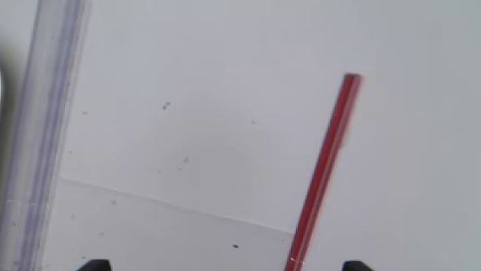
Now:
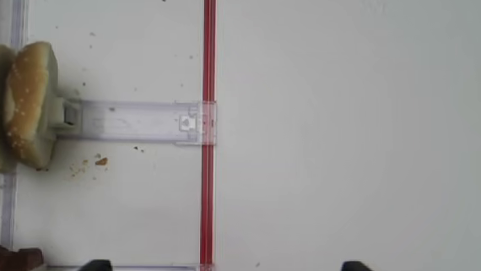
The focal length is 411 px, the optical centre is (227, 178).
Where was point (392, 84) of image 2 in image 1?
out of view
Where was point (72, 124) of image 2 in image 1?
out of view
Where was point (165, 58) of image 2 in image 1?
out of view
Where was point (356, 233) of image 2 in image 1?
out of view
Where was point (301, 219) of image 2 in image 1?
out of view
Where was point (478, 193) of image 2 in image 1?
out of view
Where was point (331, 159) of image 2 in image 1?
out of view
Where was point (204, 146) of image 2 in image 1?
out of view
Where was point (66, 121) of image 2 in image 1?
out of view
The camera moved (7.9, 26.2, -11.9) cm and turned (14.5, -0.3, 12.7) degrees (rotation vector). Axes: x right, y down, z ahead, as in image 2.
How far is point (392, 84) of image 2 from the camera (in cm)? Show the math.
Match in image 1: out of view, so can't triangulate
Depth by eye ≈ 37.0 cm
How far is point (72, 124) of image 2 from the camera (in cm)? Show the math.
Match in image 1: out of view, so can't triangulate
Depth by eye ≈ 33.3 cm
